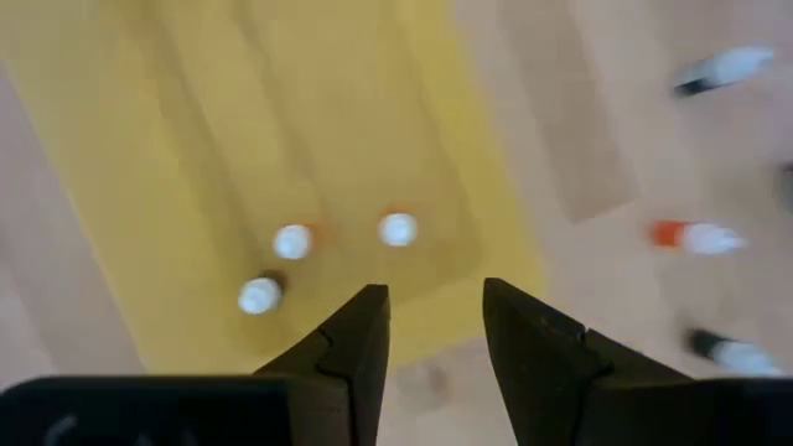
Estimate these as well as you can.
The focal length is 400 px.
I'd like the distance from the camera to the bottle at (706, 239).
It's roughly 22.0 cm from the lens.
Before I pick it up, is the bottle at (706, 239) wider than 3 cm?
No.
